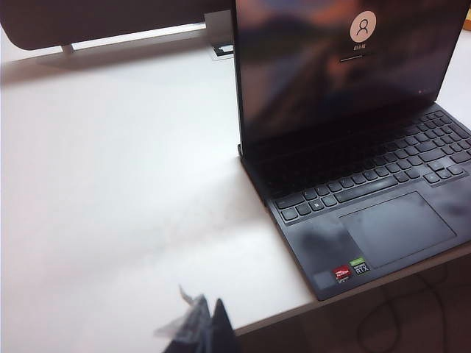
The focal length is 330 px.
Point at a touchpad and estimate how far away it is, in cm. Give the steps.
Position in the image: (399, 227)
Endpoints: (387, 201), (408, 254)
Size in the image = √((408 − 387)² + (254 − 201)²) = 57 px
Physical size ≈ 7.5 cm
Distance = focal length × physical size ÷ size in the image = 330 × 7.5 ÷ 57 = 43.4 cm
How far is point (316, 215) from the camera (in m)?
0.431
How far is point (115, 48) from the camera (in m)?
0.747
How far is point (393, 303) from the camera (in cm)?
116.4
